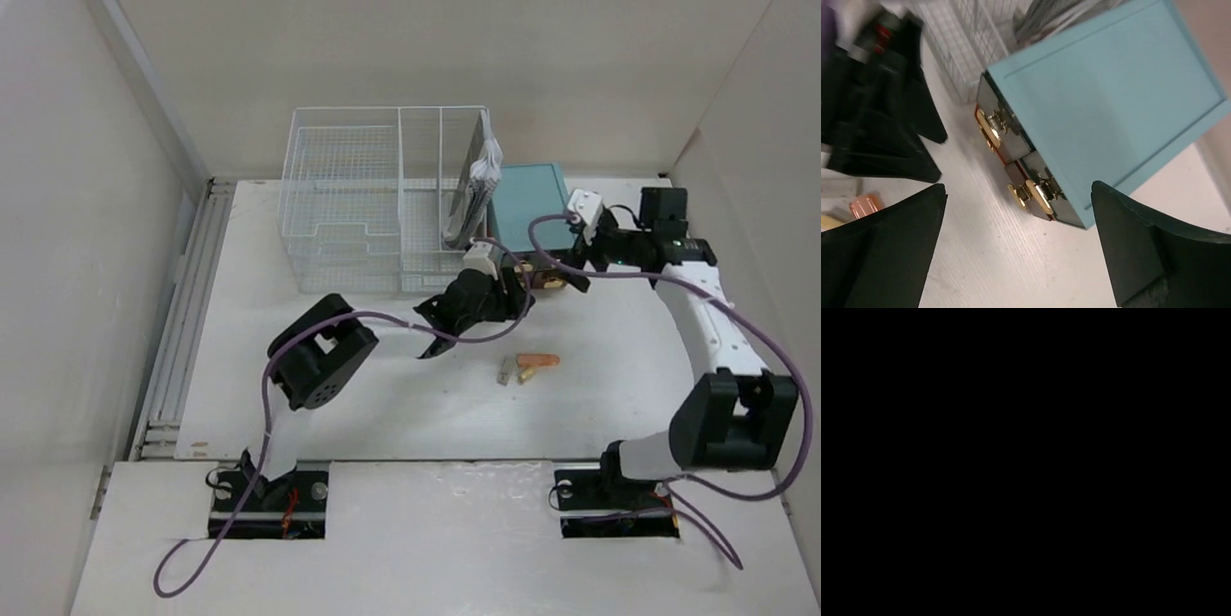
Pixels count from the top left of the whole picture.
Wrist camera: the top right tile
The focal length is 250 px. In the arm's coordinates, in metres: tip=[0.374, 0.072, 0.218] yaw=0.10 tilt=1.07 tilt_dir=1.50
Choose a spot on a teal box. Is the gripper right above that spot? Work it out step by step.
Teal box: at (1109, 96)
Where the gripper would land: (979, 195)
Error right in the picture: about 0.105 m
Error up in the picture: about 0.090 m
Picture right, in the arm's axes = (cos(yaw), sin(yaw)) = (cos(0.10), sin(0.10)) = (0.995, 0.100)
Picture up, in the arm's axes = (-sin(yaw), cos(yaw)) = (-0.100, 0.995)
Move = error right * picture right + error up * picture up = 0.105 * (0.995, 0.100) + 0.090 * (-0.100, 0.995) = (0.095, 0.100) m
Goal = tip + move = (0.374, 0.072) + (0.095, 0.100) = (0.469, 0.172) m
Length of the move = sqrt(0.095^2 + 0.100^2) = 0.138 m
Lined up (within 0.02 m)? 0.138 >= 0.02, so no
